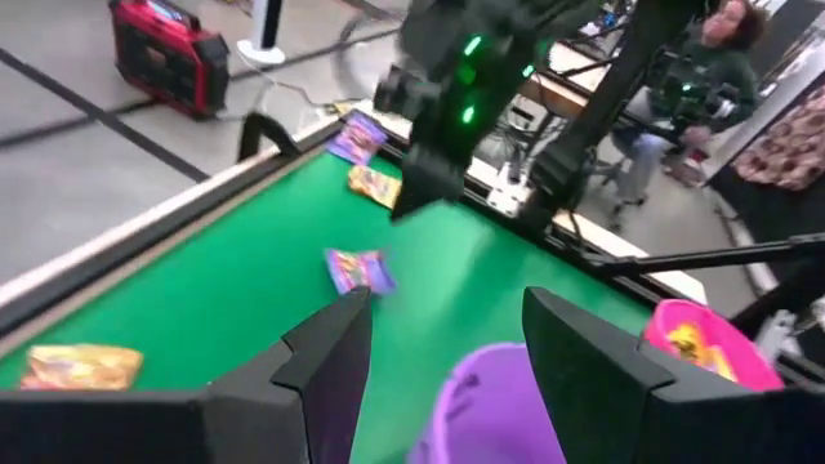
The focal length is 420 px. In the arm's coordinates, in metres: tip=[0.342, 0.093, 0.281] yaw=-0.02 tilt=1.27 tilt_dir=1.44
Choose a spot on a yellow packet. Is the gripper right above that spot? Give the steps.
Yellow packet: at (72, 366)
Going straight down, the gripper lands: below the picture
Error right in the picture ≈ -0.195 m
Error up in the picture ≈ 0.114 m
Picture right, in the arm's axes = (cos(yaw), sin(yaw)) = (cos(-0.02), sin(-0.02)) = (1.000, -0.020)
Picture up, in the arm's axes = (-sin(yaw), cos(yaw)) = (0.020, 1.000)
Move = error right × picture right + error up × picture up = -0.195 × (1.000, -0.020) + 0.114 × (0.020, 1.000) = (-0.193, 0.118) m
Target = tip + move = (0.342, 0.093) + (-0.193, 0.118) = (0.149, 0.211) m
Length of the move = √((-0.193)² + 0.118²) = 0.226 m
Lined up (within 0.02 m)? 0.226 ≥ 0.02, so no
